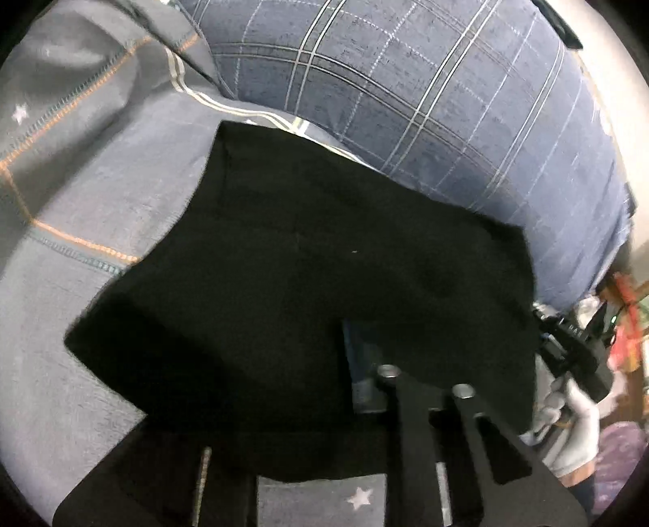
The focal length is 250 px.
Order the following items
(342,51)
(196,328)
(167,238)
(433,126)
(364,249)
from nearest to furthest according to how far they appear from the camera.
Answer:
(196,328)
(167,238)
(364,249)
(342,51)
(433,126)

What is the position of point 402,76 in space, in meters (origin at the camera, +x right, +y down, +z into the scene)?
(0.094, -0.223, 0.220)

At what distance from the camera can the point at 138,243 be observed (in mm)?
128

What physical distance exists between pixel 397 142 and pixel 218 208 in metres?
0.24

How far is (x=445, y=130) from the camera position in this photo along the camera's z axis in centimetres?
26.1

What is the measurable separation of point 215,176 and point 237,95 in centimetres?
17.7

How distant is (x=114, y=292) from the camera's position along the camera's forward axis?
10.6 centimetres

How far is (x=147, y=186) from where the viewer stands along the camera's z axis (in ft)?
0.48

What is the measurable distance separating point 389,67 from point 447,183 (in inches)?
7.27

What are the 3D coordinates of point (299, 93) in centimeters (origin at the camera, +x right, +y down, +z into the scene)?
(-2.7, -20.9, 25.1)

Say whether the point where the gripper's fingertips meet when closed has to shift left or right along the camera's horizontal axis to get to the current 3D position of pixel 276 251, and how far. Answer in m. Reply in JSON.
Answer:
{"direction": "left", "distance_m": 0.029}

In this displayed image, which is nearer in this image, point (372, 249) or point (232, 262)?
point (232, 262)

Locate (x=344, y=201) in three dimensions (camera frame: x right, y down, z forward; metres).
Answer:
(0.019, -0.054, 0.205)

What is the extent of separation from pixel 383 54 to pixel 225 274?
28.6cm

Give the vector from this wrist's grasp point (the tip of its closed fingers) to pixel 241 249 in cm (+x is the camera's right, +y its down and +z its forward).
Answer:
(-4.9, -4.5, 1.9)

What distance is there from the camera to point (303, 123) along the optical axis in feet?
0.87

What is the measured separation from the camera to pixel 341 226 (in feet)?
0.62

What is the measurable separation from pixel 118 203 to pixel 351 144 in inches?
10.89

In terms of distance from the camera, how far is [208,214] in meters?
0.15

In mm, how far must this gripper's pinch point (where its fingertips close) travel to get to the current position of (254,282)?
47

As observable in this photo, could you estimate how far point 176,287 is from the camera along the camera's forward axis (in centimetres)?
12.2

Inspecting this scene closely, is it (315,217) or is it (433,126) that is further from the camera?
(433,126)

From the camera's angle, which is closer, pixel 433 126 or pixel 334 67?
pixel 334 67

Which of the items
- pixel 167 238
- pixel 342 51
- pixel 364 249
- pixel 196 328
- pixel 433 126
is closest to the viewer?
pixel 196 328

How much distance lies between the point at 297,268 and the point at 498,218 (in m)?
0.38

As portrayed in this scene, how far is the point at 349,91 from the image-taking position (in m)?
0.24
